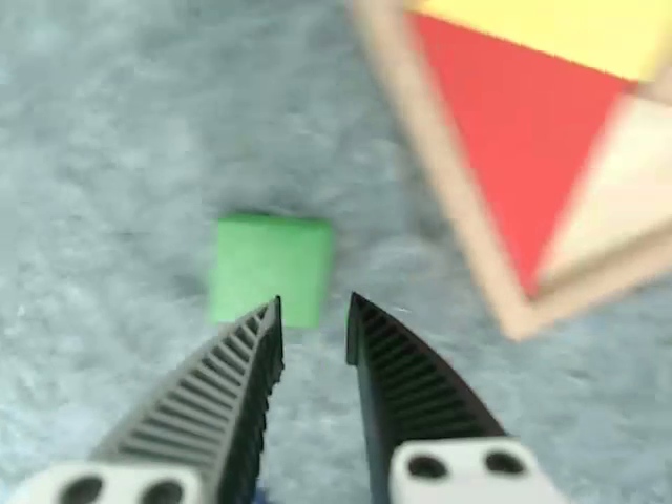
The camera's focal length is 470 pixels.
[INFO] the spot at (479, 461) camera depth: 7.3 cm
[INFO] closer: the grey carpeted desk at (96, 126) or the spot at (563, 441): the grey carpeted desk at (96, 126)
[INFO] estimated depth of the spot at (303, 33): 13.5 cm
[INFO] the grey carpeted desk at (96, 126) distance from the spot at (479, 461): 13.6 cm
